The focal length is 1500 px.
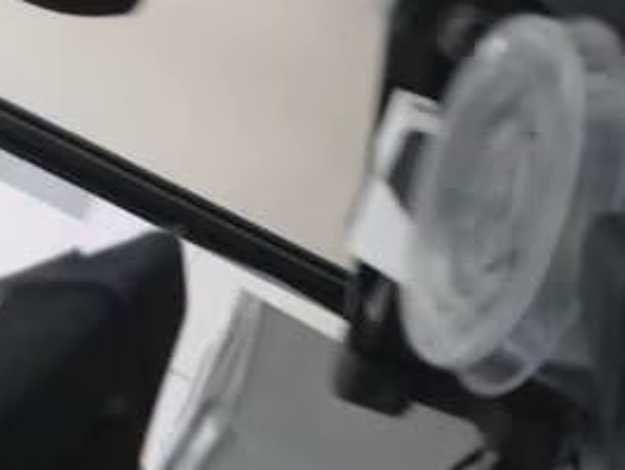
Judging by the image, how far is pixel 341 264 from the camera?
84.8 cm

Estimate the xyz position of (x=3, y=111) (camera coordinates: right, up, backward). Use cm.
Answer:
(-18.2, 7.3, -88.4)

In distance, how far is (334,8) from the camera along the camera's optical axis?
0.81 m

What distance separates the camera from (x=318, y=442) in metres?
3.49

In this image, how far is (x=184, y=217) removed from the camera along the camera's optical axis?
0.82m

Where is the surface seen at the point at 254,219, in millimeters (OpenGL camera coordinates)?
(-33, 9, -853)

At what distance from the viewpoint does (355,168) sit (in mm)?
835

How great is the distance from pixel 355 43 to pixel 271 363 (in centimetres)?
283.1

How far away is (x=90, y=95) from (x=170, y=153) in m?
0.06

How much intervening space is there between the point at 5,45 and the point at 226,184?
0.16m

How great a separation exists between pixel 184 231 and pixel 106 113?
9.2 cm

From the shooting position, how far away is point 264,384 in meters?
3.55

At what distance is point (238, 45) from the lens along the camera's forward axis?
835 mm

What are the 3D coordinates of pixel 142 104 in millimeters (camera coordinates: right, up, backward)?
(-98, 75, -863)

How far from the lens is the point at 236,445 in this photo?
346.1 centimetres

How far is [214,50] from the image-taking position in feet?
2.75
